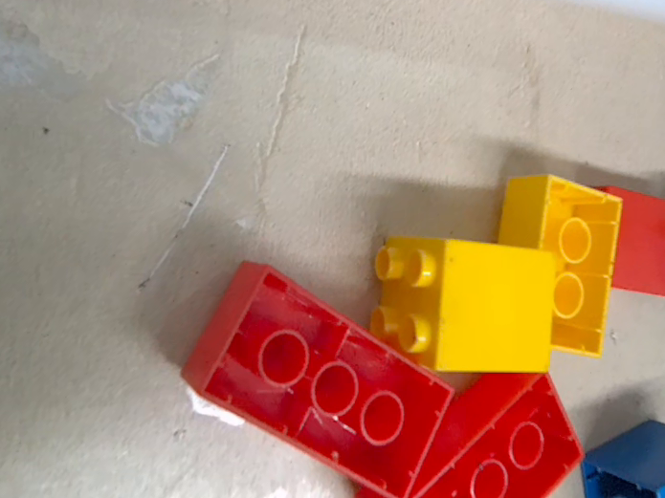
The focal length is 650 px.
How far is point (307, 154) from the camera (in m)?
0.184
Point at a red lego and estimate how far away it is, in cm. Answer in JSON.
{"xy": [284, 363], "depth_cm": 16.0}
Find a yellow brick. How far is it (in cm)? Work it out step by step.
Location: (469, 295)
Edges: (381, 300), (552, 313)
Apparent size = √((552 − 381)² + (313 − 300)²) = 171 px
Actual size ≈ 4.9 cm
Distance = focal length × actual size / apparent size = 650 × 4.9 / 171 = 18.6 cm
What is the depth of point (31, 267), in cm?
15.1
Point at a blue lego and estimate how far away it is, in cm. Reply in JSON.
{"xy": [660, 475], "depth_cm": 21.2}
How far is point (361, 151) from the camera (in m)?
0.192
